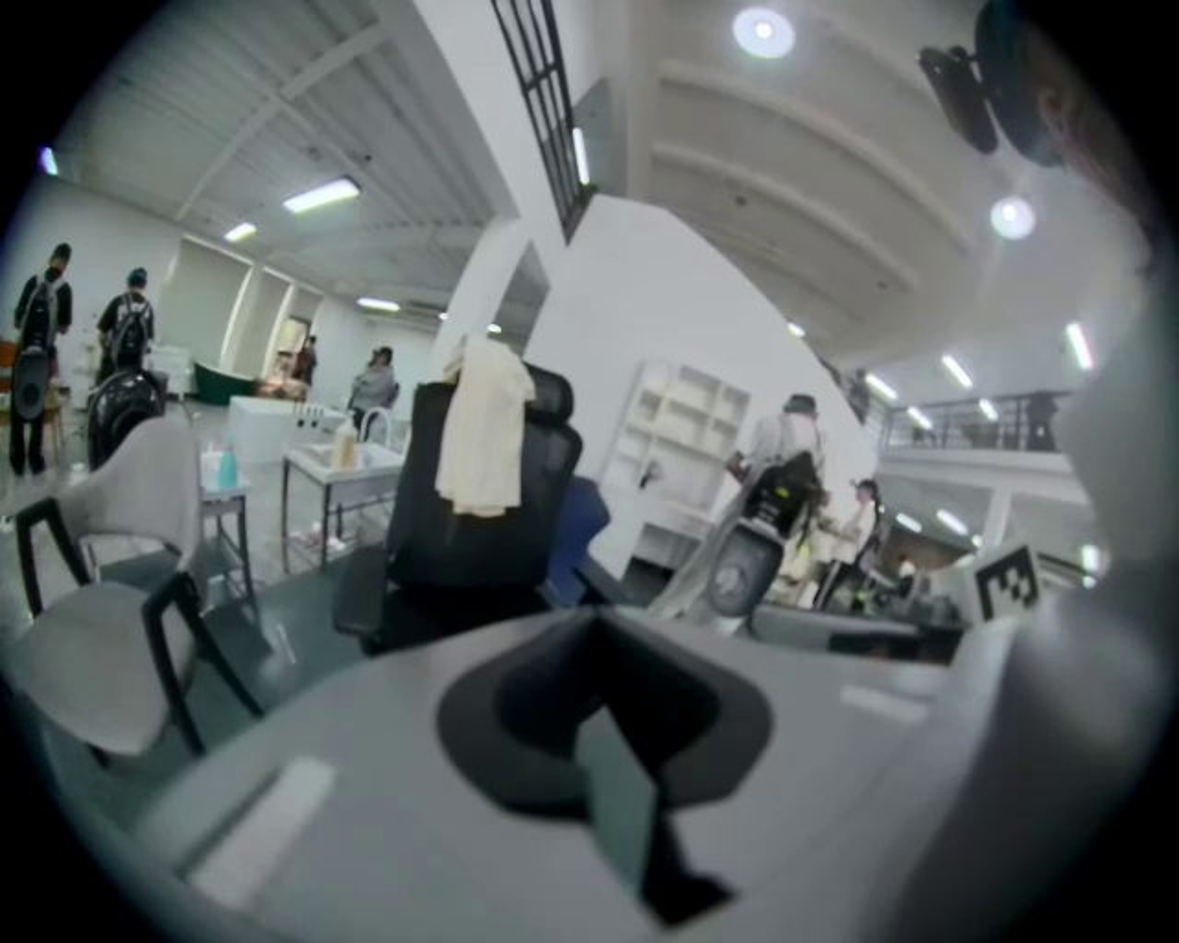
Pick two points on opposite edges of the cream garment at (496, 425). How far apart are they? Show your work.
True size ≈ 20.7 cm
Edges: (445, 422), (524, 427)
Apparent size = √((524 - 445)² + (427 - 422)²) = 79 px
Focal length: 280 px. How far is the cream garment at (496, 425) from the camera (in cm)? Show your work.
Depth = focal length × true size / apparent size = 280 × 20.7 / 79 = 73.4 cm
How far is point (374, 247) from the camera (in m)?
2.403
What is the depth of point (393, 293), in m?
3.745
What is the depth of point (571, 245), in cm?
239.6
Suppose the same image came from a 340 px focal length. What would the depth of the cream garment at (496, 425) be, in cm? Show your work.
Depth = focal length × true size / apparent size = 340 × 20.7 / 79 = 89.1 cm
